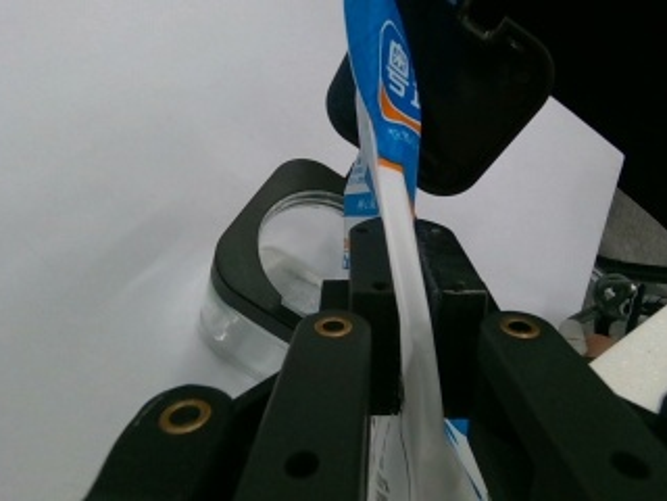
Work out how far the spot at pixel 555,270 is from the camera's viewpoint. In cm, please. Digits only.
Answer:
33.6
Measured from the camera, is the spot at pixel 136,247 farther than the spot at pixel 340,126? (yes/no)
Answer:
Yes.
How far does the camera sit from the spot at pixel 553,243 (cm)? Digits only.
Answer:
34.9
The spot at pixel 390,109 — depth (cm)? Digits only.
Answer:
11.4
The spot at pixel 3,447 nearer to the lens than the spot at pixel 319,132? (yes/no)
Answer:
Yes.
